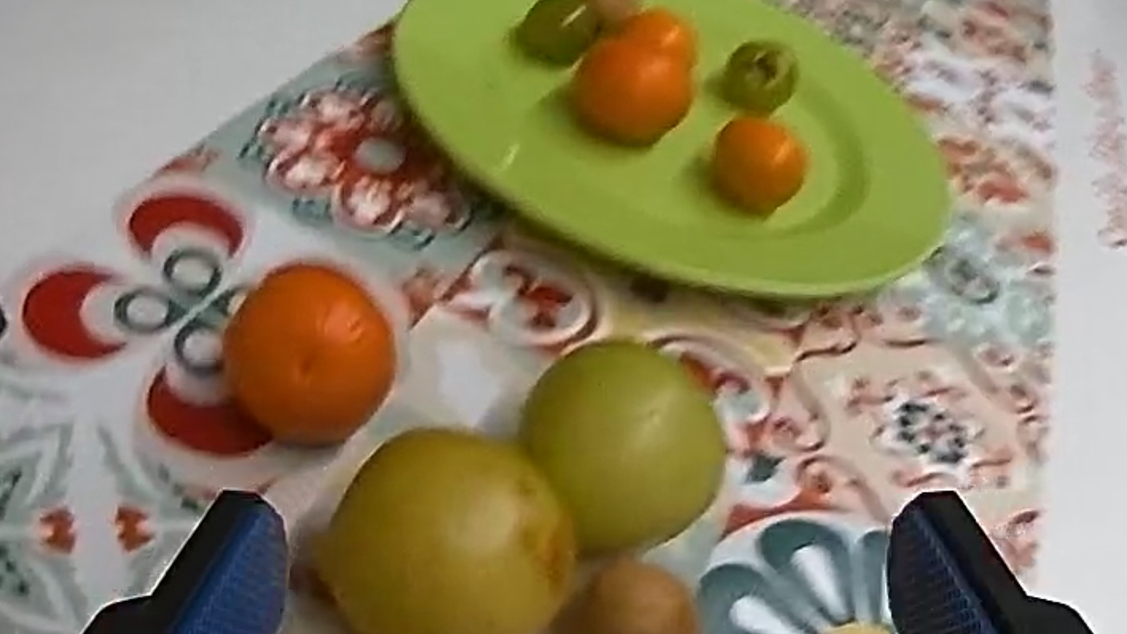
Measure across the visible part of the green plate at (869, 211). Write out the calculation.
True size ≈ 21.2 cm
Edge pixels: (397, 25), (944, 222)
Apparent size = √((944 - 397)² + (222 - 25)²) = 581 px
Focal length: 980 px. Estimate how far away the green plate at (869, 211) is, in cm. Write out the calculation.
Depth = focal length × true size / apparent size = 980 × 21.2 / 581 = 35.8 cm
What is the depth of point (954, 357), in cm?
31.8
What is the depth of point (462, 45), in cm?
35.9
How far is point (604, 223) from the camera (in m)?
0.29
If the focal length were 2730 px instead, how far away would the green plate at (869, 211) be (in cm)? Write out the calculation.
Depth = focal length × true size / apparent size = 2730 × 21.2 / 581 = 99.6 cm
